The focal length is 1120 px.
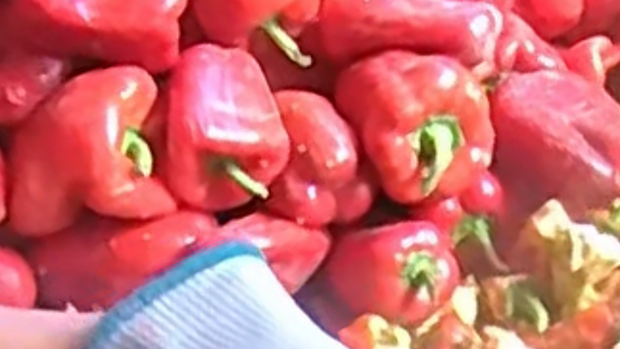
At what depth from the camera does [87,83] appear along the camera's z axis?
0.623m

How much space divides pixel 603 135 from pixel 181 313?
0.452 m

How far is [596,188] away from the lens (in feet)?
2.129

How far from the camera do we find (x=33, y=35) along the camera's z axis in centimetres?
61.8

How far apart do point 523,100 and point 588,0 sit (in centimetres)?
11.7

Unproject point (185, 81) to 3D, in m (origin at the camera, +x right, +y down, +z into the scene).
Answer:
(-0.071, -0.053, 0.637)

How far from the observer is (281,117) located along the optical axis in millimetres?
654

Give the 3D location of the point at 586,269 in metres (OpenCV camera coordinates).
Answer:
(0.157, 0.054, 0.631)

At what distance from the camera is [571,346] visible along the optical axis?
0.623 m

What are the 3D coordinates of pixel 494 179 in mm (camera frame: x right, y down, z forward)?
(112, 3, 673)

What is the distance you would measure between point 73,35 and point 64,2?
0.91 inches

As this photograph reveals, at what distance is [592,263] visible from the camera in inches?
24.80

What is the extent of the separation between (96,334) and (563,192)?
45.7 centimetres

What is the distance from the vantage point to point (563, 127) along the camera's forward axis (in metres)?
0.661

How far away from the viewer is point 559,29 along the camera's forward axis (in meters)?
0.758

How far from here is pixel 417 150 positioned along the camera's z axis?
2.084 feet
